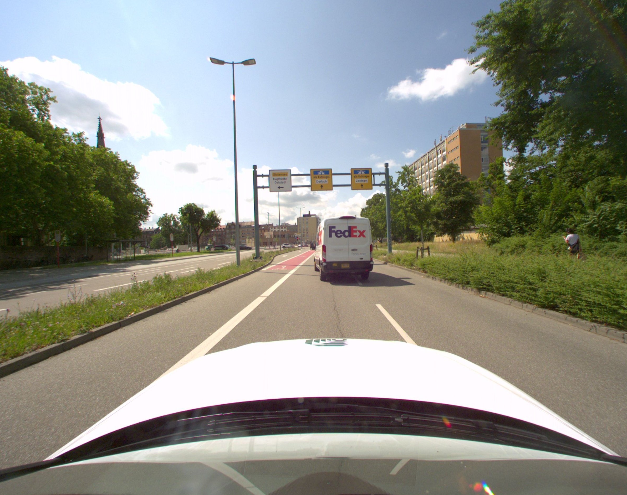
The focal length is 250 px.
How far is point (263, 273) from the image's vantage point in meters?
13.5

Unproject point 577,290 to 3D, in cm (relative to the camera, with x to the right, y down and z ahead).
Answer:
(472, 77, 441)

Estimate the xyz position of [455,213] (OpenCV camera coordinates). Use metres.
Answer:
(18.20, -4.34, 32.00)

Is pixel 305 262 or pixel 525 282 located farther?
pixel 305 262

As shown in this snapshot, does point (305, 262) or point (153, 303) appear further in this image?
point (305, 262)

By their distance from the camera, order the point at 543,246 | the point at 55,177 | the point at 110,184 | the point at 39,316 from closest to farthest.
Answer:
the point at 39,316
the point at 543,246
the point at 55,177
the point at 110,184

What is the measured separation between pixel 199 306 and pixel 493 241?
21.4 metres

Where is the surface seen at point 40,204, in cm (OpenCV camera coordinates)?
(-2443, -386, 2364)

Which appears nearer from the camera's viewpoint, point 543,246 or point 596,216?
point 596,216

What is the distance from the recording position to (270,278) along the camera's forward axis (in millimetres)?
11538

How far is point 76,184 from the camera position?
84.0 ft

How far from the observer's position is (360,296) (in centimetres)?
716

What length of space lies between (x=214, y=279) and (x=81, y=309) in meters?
3.99

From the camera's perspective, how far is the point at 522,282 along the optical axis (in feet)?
18.3

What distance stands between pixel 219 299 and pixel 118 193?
35170 millimetres

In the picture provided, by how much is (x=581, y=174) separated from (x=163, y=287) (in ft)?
110

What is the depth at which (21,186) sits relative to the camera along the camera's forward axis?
19427 mm

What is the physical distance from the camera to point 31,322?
15.7ft

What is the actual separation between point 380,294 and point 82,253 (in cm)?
4935

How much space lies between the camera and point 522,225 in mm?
18181

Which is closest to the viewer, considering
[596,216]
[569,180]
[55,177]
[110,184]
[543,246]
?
[596,216]

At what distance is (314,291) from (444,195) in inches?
1234

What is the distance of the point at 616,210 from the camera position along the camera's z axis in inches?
364
